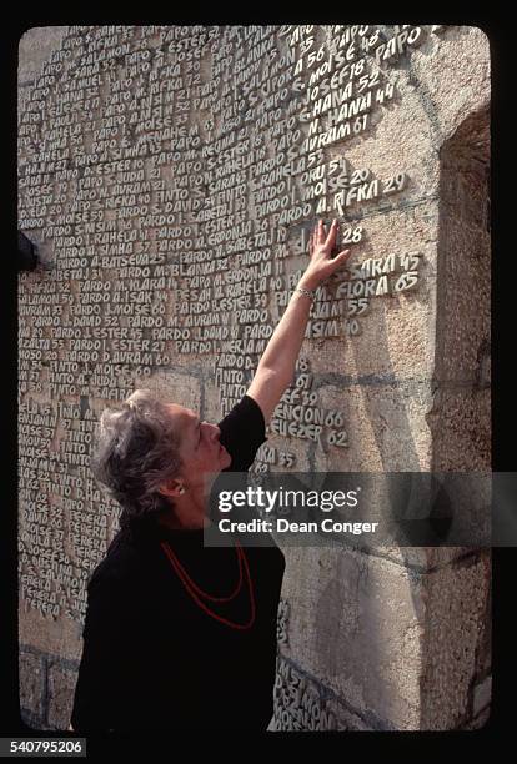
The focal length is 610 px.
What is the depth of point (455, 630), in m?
1.32
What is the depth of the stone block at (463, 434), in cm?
127.2
